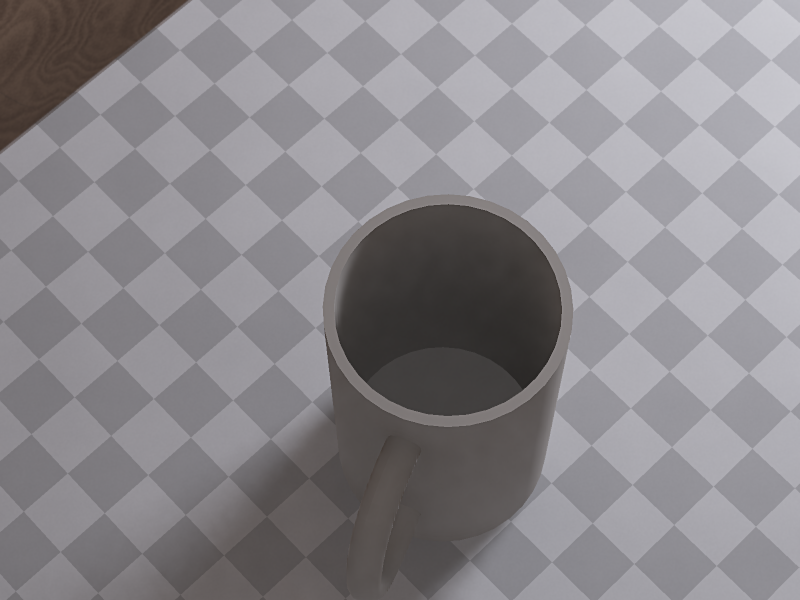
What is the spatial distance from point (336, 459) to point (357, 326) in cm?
6.4

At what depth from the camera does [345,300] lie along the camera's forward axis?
1.779ft

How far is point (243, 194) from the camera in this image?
2.151 feet

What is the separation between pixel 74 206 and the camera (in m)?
0.65

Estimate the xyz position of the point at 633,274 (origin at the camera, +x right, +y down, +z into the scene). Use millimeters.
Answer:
(77, -8, 644)

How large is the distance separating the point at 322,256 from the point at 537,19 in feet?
0.38

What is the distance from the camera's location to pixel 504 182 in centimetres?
65.7

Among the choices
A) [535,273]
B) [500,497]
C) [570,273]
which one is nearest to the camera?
[535,273]

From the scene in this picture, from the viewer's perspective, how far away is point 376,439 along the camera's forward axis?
0.54m

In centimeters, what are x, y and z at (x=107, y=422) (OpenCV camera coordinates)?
(-9.4, 3.9, 62.6)

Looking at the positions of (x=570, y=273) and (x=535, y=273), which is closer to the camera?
(x=535, y=273)

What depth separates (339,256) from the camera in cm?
52.3

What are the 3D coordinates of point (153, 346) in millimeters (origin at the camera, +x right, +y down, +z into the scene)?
(-80, 15, 635)

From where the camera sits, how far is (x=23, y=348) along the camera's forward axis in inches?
25.01

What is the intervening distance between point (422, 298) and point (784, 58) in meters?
0.17

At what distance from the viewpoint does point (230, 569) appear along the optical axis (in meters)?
0.61

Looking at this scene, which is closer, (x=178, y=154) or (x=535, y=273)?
(x=535, y=273)

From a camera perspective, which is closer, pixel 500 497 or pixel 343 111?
pixel 500 497

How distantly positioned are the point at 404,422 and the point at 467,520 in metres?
0.09

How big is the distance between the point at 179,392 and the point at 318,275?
0.06 meters

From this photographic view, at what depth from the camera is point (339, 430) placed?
576mm

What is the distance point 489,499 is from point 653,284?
0.11 meters

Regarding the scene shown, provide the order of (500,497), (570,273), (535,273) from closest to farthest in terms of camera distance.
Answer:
(535,273)
(500,497)
(570,273)
